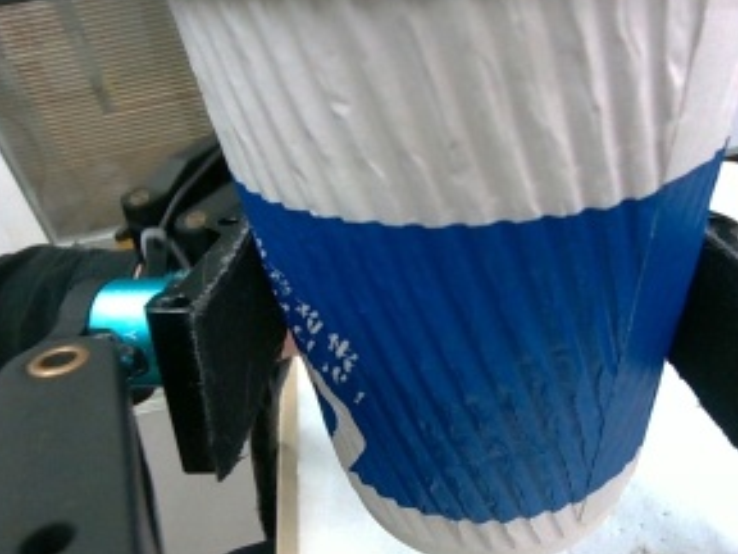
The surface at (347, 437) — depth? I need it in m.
Estimated at 0.095 m.
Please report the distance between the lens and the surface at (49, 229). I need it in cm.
Depth: 259.6 cm.
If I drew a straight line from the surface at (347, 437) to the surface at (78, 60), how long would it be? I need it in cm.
265.0 cm
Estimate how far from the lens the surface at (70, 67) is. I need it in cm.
It's 232.4 cm away.
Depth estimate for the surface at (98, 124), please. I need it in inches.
95.7 in.
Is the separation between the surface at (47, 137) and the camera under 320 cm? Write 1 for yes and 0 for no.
1
